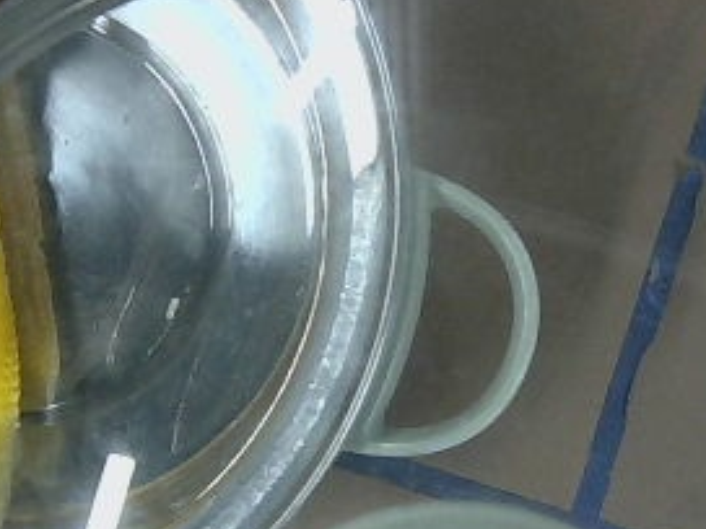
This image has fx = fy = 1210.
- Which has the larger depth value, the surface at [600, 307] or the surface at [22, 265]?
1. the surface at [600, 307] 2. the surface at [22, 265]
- 1
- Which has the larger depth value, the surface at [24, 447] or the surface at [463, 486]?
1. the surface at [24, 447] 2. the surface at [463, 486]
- 2
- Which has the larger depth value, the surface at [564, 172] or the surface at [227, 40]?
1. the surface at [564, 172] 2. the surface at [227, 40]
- 1
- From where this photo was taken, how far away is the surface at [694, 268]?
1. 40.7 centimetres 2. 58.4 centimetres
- 1
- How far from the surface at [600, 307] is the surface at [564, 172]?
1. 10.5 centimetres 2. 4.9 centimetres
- 2
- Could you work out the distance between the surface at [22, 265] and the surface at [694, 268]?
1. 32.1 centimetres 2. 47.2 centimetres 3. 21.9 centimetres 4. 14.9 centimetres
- 3
